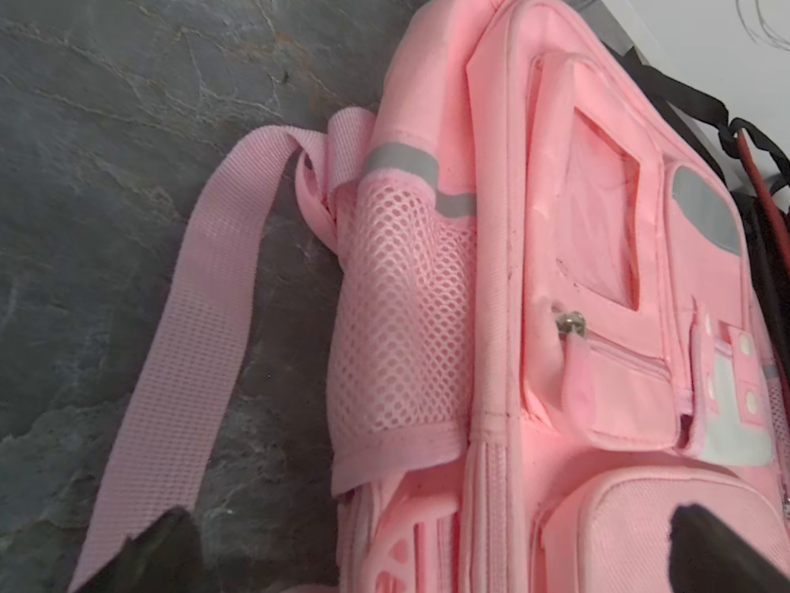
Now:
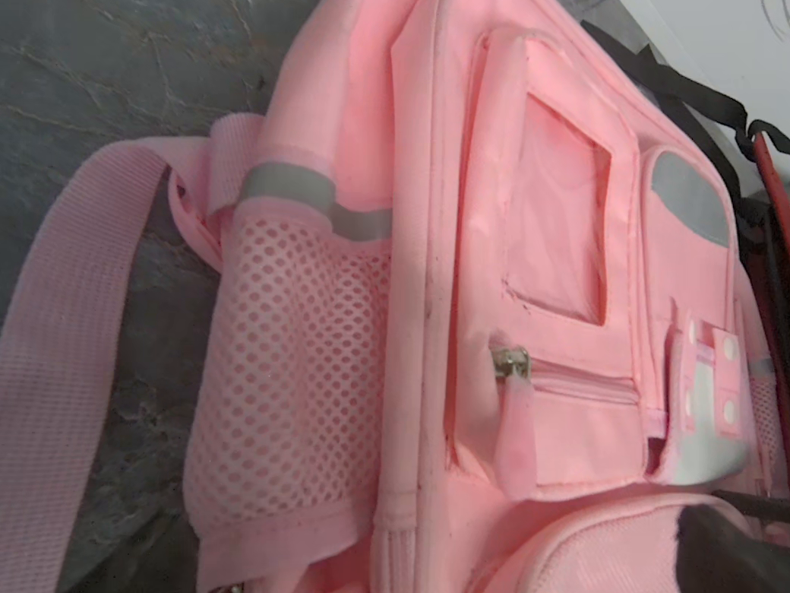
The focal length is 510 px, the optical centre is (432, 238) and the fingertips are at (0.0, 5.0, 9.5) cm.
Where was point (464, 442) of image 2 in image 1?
[533, 389]
